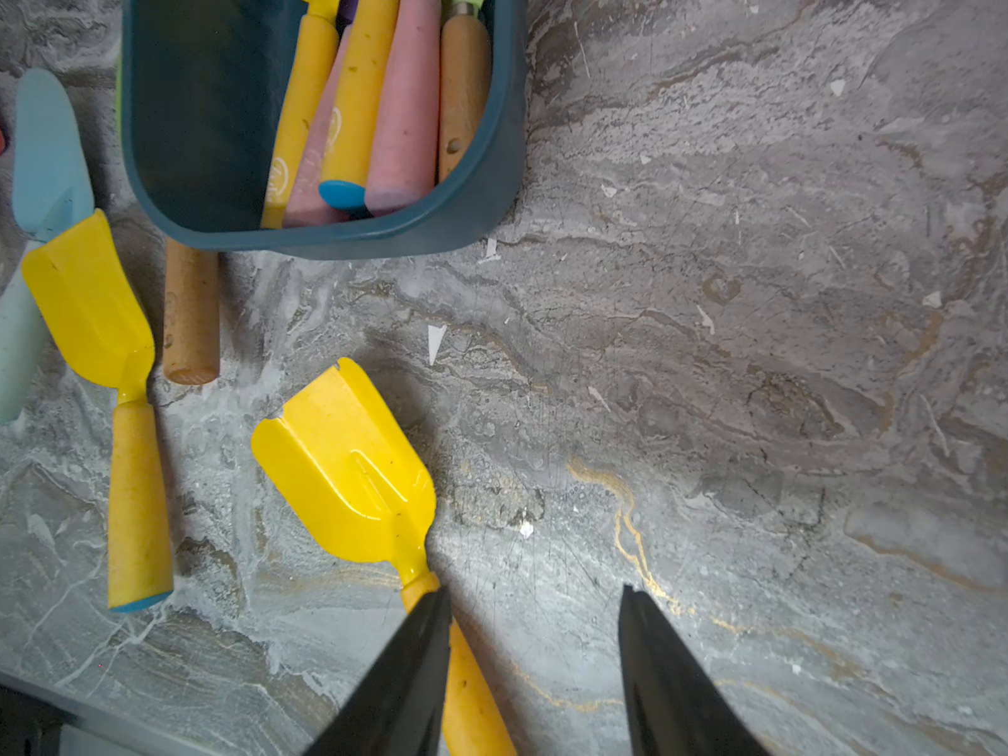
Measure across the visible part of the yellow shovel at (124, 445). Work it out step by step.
Physical size ≈ 20.0 cm
Edges: (68, 230), (164, 597)
Size in the image = √((164 - 68)² + (597 - 230)²) = 379 px
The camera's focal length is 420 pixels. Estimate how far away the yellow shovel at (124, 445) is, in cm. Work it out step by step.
Distance from the camera = focal length · physical size / size in the image = 420 · 20.0 / 379 = 22.2 cm
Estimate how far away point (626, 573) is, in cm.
18.5
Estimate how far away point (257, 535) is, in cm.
23.3
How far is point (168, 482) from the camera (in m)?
0.249
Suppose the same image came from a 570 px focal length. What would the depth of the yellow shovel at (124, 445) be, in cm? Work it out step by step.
Distance from the camera = focal length · physical size / size in the image = 570 · 20.0 / 379 = 30.1 cm
